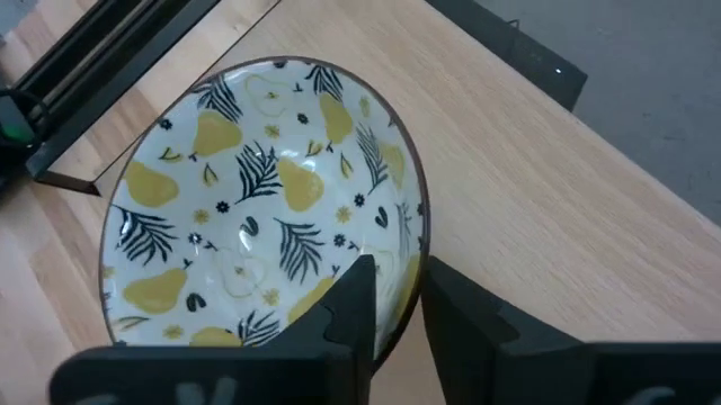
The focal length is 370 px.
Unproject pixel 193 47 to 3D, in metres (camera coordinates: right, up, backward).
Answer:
(-0.186, 0.173, -0.400)

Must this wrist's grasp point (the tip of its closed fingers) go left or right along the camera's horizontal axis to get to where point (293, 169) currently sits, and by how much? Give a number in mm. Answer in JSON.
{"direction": "left", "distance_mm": 39}

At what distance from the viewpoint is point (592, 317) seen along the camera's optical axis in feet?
0.458

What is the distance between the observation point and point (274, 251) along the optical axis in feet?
0.498

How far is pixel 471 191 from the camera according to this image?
16.0cm

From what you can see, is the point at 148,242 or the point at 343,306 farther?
the point at 148,242

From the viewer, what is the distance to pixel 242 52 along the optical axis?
0.664 ft

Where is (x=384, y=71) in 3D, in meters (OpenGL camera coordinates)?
(0.011, 0.066, -0.181)

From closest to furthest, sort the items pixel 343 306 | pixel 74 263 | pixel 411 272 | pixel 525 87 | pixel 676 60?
pixel 343 306
pixel 411 272
pixel 525 87
pixel 74 263
pixel 676 60

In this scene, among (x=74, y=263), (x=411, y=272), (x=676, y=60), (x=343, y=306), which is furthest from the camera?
(x=676, y=60)

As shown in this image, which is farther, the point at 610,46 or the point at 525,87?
the point at 610,46

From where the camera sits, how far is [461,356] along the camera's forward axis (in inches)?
2.88

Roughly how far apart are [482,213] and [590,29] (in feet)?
4.450

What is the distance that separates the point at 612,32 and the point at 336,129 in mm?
1406

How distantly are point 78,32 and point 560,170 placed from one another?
523 mm

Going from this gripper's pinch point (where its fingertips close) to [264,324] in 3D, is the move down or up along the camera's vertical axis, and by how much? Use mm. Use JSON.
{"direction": "down", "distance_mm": 28}

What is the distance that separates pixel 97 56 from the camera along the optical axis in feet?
1.341

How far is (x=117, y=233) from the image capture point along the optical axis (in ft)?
0.421

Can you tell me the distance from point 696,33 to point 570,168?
142.2 centimetres

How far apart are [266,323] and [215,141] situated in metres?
0.074

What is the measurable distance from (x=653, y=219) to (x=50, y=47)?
22.94 inches

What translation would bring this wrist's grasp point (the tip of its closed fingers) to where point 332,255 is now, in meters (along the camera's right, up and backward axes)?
(-0.022, -0.002, -0.035)

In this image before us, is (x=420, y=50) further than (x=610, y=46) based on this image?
No

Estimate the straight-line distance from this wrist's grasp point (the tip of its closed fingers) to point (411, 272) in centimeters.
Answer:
1.1

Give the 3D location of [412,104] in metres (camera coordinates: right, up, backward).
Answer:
(0.024, 0.048, -0.174)

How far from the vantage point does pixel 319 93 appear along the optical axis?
13.0 cm

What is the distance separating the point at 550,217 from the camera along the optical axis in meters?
0.150
